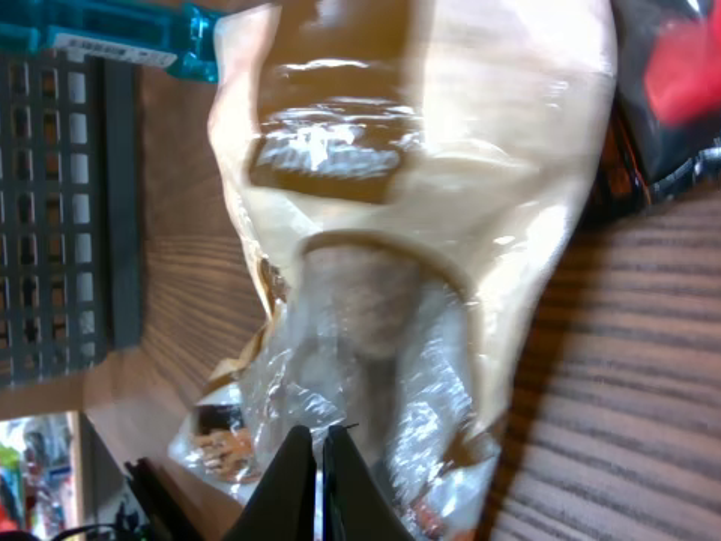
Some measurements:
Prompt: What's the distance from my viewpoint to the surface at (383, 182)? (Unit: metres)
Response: about 0.128 m

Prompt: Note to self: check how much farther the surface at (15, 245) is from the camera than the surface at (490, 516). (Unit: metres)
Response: about 0.234 m

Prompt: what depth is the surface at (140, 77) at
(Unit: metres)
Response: about 0.429 m

